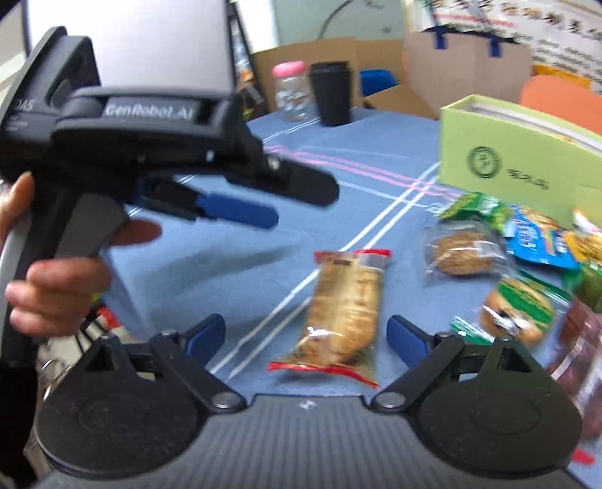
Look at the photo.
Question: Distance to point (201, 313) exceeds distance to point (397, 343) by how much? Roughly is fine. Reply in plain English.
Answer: Roughly 8 centimeters farther from the camera.

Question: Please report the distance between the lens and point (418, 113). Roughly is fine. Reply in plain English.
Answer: Somewhere near 71 centimeters.

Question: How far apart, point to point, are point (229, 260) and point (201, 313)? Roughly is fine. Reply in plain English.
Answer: Roughly 6 centimeters in a straight line.

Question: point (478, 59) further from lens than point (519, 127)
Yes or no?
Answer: Yes.

